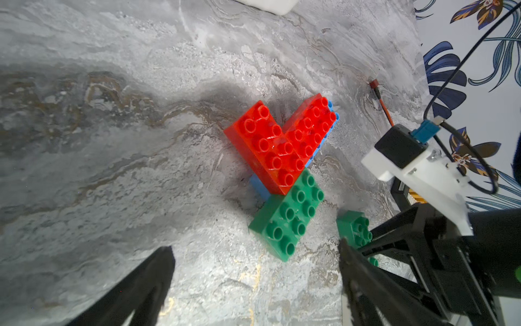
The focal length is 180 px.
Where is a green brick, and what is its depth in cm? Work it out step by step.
Location: (279, 224)
Edges: (265, 245), (315, 184)
Size in pixels = √((315 - 265)² + (245 - 184)²) = 79 px
Actual size ≈ 6.3 cm
Depth = focal length × actual size / size in pixels = 180 × 6.3 / 79 = 14.4 cm
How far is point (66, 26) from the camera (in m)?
0.112
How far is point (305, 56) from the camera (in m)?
0.227
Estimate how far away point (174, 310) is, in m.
0.125
